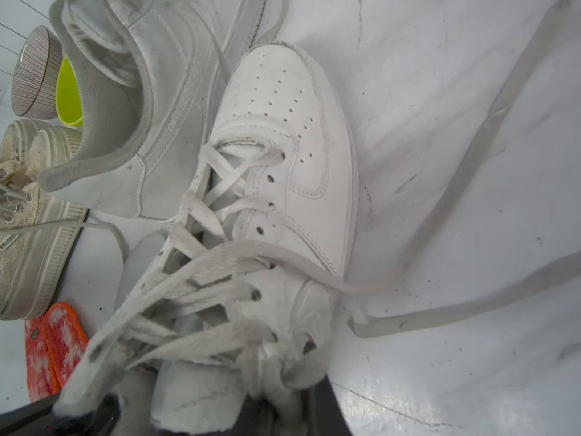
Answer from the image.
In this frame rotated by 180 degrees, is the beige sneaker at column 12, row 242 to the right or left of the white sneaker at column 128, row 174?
right
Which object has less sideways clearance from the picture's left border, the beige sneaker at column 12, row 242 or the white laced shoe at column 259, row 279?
the beige sneaker
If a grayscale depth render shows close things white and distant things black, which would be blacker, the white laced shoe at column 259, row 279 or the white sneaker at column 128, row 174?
the white sneaker
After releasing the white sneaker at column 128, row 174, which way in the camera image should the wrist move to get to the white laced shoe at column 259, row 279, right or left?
right
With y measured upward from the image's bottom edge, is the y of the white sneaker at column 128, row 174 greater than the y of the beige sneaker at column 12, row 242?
yes
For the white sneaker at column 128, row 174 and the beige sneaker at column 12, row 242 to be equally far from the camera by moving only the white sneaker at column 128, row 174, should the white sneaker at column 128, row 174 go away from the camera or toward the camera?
away from the camera
